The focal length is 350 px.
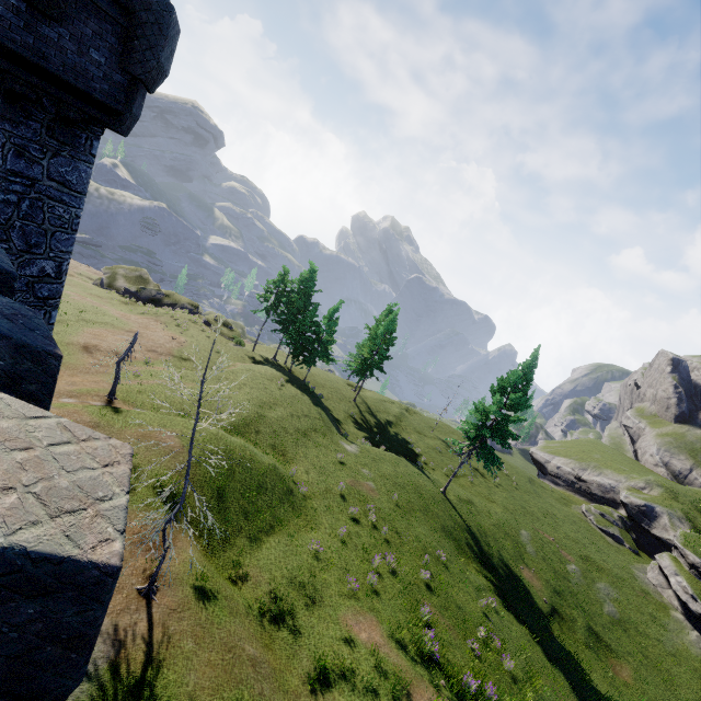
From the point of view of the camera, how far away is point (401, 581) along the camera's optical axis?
742 inches

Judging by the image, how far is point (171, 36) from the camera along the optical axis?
875 cm

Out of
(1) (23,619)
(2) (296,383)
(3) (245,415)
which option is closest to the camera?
(1) (23,619)

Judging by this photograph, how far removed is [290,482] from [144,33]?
815 inches

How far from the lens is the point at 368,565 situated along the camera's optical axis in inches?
731

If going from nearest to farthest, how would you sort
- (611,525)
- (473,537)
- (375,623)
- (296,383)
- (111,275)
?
(375,623) → (473,537) → (296,383) → (611,525) → (111,275)

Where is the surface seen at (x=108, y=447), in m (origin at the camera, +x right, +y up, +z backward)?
(-2.21, -0.89, -3.20)

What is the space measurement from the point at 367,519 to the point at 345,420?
18.2m

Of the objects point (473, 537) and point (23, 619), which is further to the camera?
point (473, 537)

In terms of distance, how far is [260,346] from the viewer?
2169 inches

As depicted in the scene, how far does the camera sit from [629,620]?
29453 mm

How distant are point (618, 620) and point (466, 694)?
81.1 feet

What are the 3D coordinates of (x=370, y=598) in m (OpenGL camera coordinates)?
(0.95, -11.65, -16.45)

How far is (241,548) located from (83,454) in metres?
15.5

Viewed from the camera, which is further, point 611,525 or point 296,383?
point 611,525

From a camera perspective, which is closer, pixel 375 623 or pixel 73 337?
pixel 375 623

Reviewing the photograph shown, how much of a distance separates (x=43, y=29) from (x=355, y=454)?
93.0ft

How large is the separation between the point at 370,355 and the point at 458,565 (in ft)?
80.8

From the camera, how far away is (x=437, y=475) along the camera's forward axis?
1459 inches

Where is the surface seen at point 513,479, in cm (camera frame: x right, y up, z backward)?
(2048, -1620, -4412)

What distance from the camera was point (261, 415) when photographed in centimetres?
2781

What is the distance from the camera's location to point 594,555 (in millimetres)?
35219

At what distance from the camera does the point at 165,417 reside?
19.5m
